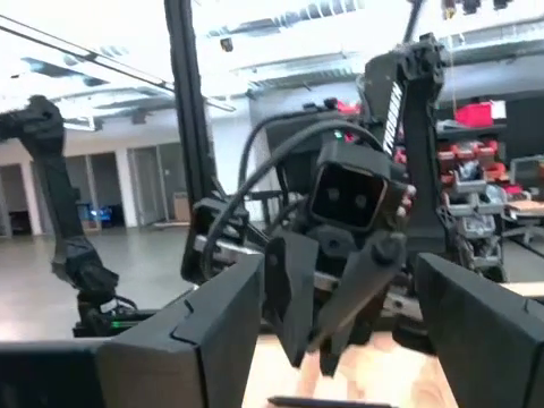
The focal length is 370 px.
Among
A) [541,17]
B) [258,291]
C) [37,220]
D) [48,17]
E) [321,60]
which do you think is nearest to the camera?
[258,291]

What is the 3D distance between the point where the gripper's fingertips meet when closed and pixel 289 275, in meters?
0.08

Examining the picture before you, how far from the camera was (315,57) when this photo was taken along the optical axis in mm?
4368

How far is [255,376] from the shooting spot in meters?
0.47

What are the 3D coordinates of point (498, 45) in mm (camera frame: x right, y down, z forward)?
(2537, -1778, 3892)

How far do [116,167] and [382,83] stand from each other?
17.048 ft

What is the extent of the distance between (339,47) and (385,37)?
1.735 ft

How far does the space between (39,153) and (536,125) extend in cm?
435.8

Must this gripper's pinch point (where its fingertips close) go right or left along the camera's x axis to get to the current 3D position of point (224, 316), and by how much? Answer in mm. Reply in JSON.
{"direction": "left", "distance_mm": 29}

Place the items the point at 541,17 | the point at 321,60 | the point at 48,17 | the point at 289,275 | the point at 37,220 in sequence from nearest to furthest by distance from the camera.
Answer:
1. the point at 289,275
2. the point at 48,17
3. the point at 541,17
4. the point at 321,60
5. the point at 37,220

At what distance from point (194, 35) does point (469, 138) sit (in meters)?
1.74

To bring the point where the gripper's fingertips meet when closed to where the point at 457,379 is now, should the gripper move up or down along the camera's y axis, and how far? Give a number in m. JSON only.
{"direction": "down", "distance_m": 0.020}

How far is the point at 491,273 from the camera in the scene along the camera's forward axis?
1.95 metres

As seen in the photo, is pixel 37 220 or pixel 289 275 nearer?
pixel 289 275

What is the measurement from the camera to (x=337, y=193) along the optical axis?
0.23 metres

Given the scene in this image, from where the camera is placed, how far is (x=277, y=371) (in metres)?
0.47

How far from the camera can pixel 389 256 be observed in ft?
0.53

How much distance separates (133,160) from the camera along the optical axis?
201.12 inches

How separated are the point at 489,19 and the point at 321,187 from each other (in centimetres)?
435.5

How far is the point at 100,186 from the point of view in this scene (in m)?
5.12

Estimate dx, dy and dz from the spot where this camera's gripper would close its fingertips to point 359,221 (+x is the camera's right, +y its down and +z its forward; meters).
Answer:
(0.038, -0.008, 0.128)

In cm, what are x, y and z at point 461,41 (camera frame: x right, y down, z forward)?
(210.8, -180.9, 389.1)

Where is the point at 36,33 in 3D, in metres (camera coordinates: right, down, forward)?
(-1.859, -1.354, 3.059)

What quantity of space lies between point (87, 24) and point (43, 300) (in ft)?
8.50

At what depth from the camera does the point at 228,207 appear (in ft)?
0.77

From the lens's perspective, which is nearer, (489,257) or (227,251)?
(227,251)

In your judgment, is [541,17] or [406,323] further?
[541,17]
